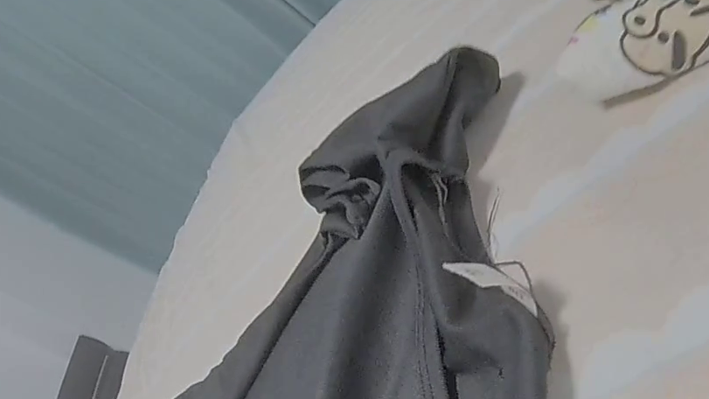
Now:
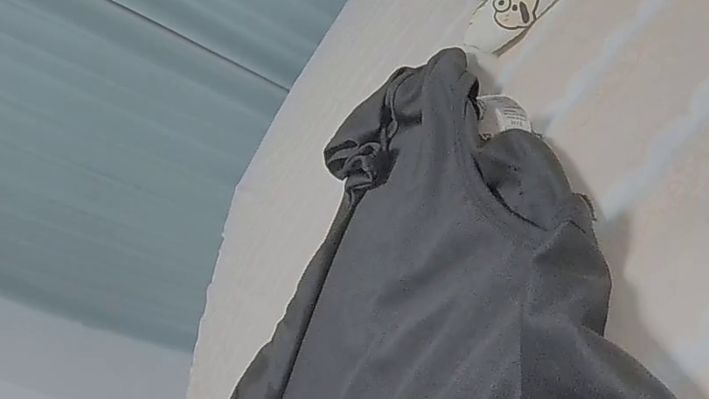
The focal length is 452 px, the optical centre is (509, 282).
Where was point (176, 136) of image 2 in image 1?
[185, 50]
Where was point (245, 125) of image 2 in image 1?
[261, 54]
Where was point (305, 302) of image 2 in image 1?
[245, 369]
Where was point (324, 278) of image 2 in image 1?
[274, 346]
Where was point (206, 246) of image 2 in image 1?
[197, 172]
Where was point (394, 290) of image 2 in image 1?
out of view
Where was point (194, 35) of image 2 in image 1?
out of view
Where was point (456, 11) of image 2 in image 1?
out of view
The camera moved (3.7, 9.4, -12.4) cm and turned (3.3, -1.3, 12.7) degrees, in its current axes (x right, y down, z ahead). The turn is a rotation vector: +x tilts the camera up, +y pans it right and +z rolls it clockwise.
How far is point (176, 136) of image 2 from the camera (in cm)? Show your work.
Same point in image 1: (185, 50)
Lens distortion: too large to triangulate
Depth by eye ≈ 145.1 cm
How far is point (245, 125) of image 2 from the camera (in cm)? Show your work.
Same point in image 1: (261, 54)
Lens distortion: too large to triangulate
Depth by eye ≈ 152.9 cm
